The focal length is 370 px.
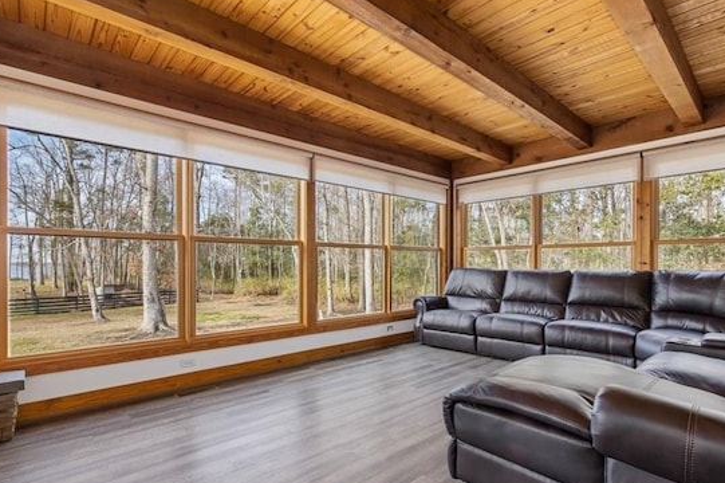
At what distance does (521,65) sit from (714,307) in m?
2.73

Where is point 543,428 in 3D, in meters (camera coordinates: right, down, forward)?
(0.75, 0.77, 1.46)

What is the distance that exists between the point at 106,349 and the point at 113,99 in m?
1.92

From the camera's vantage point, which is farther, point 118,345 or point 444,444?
point 118,345

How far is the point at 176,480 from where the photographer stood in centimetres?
188

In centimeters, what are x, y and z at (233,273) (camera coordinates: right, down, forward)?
(-125, 32, 376)

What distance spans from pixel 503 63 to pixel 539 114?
0.78 metres

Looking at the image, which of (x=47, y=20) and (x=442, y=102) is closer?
(x=47, y=20)

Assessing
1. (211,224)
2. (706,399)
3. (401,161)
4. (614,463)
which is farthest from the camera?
(401,161)

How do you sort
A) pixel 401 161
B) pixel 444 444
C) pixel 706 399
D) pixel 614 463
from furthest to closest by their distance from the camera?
pixel 401 161 → pixel 444 444 → pixel 706 399 → pixel 614 463

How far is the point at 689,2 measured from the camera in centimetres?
217

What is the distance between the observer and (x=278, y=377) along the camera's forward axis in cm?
351

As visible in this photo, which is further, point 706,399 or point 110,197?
point 110,197

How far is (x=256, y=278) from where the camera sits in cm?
391

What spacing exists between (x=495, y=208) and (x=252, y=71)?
3899 mm

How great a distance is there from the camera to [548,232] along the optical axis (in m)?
4.84

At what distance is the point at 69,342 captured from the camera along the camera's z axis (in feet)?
9.64

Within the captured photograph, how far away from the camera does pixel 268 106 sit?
152 inches

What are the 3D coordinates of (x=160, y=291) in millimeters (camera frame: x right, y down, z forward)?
(-1742, 443, 3347)

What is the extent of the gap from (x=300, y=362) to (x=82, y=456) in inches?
80.6

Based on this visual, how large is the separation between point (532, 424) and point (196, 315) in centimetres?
297

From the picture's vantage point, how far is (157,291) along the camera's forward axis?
3338mm

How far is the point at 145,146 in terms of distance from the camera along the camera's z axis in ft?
10.4
